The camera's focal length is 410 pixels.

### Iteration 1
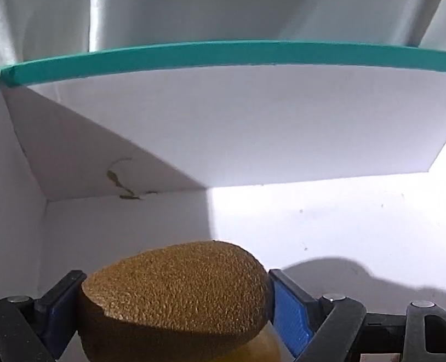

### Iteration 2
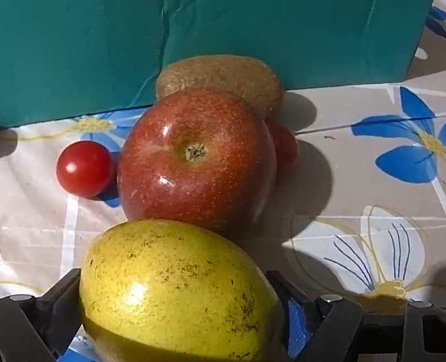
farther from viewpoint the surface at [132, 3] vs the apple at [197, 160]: the surface at [132, 3]
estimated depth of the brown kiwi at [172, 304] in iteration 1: 11.3 cm
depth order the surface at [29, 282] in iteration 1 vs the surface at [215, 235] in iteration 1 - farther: the surface at [215, 235] in iteration 1
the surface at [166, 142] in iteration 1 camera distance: 22.8 cm
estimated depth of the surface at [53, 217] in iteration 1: 24.2 cm
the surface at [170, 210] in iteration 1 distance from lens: 25.3 cm
